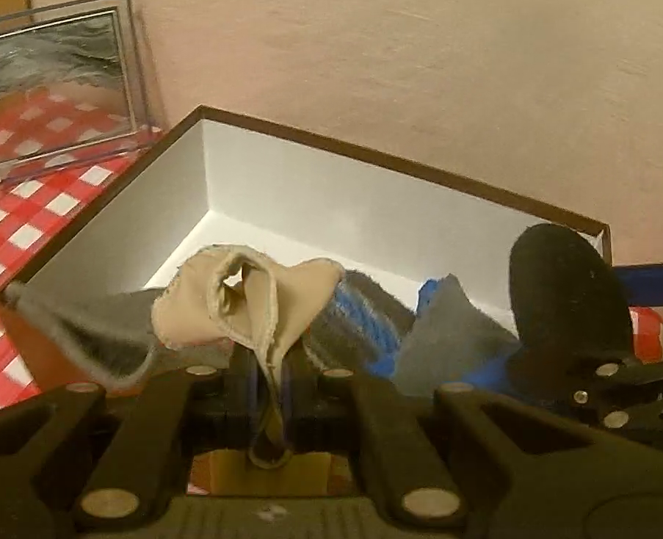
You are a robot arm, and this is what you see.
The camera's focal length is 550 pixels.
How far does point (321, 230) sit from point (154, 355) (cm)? About 27.9 cm
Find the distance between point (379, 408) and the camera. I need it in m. About 0.093 m
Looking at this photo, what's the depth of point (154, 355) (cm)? About 21.1 cm
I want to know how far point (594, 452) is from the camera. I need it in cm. About 7.2 cm
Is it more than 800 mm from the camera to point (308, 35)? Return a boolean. False
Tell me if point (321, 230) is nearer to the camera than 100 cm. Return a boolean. True
